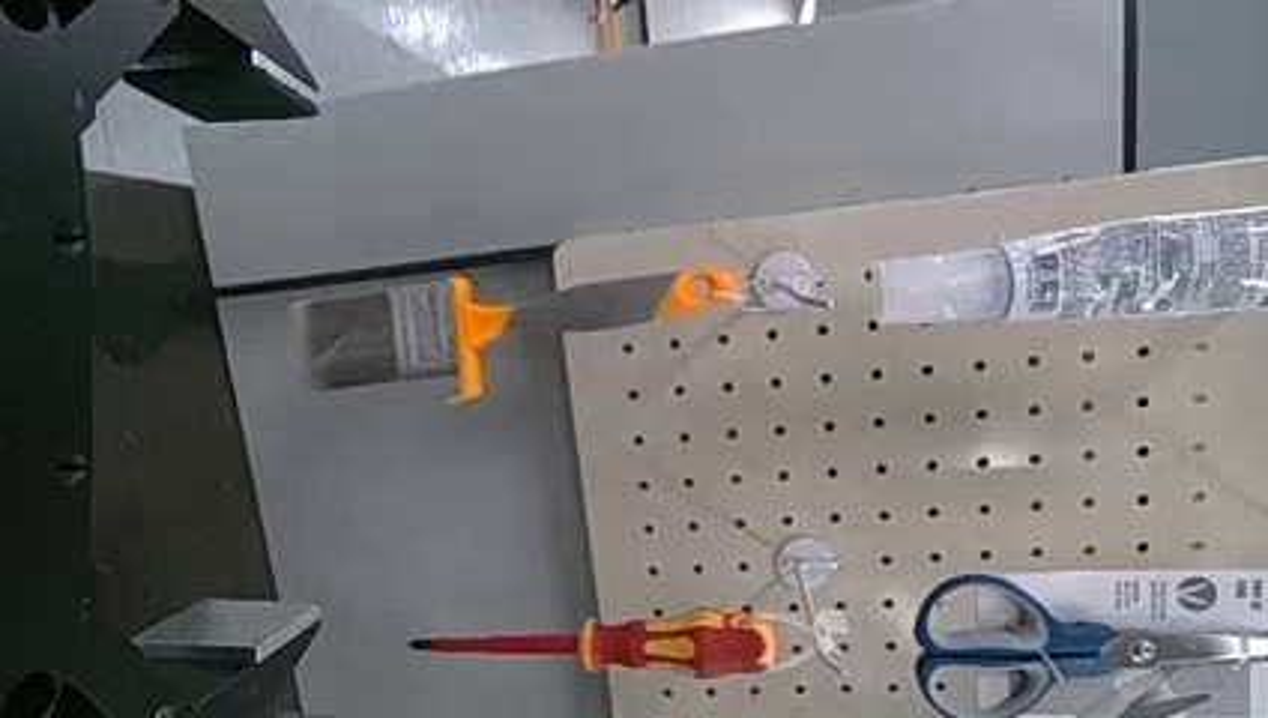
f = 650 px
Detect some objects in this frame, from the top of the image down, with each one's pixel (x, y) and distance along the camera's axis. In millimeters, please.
clear plastic tube: [1215, 261], 257 mm
white plastic hook: [788, 279], 373 mm
orange and gray brush: [435, 327], 334 mm
beige pegboard: [922, 456], 383 mm
white plastic hook: [802, 563], 401 mm
red and yellow screwdriver: [707, 644], 325 mm
blue handled scissors: [1042, 650], 298 mm

